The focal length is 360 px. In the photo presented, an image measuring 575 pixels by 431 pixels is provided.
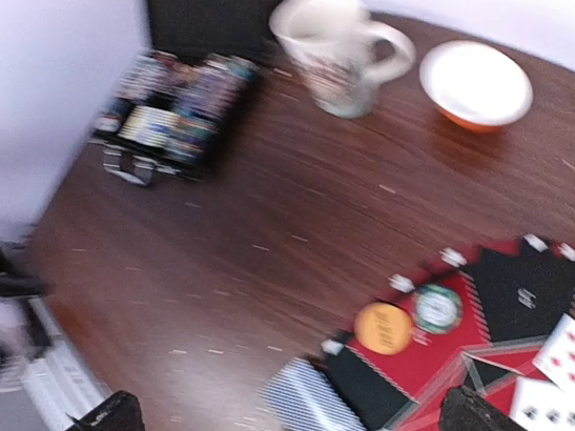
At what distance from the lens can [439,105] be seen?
1.114ft

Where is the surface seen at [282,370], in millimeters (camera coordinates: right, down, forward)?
(-5, 163, 352)

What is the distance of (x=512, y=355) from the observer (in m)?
0.277

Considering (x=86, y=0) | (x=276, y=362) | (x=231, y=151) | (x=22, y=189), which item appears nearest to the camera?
(x=276, y=362)

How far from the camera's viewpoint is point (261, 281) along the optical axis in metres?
0.398

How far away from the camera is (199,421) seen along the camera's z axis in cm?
35.7

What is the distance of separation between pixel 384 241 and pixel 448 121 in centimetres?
17.1

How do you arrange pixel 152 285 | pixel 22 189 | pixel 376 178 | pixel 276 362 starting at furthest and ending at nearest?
1. pixel 22 189
2. pixel 152 285
3. pixel 376 178
4. pixel 276 362

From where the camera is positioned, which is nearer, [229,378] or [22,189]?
[229,378]

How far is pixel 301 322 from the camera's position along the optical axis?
0.365m

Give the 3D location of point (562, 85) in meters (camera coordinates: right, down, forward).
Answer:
(0.363, -0.174, 0.353)

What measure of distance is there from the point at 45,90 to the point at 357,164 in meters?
0.627

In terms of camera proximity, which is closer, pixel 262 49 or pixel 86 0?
pixel 262 49

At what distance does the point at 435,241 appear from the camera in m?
0.349

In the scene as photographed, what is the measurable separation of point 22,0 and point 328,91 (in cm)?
59.9

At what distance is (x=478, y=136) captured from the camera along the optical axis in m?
0.373

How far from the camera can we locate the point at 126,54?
2.271ft

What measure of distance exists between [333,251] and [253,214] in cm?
11.2

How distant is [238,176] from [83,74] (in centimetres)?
47.4

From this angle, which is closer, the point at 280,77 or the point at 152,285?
the point at 152,285

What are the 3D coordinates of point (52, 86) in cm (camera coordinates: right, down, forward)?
(-47.9, -26.6, 58.8)

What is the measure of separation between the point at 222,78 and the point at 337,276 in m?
0.327

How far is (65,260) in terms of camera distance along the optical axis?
533mm
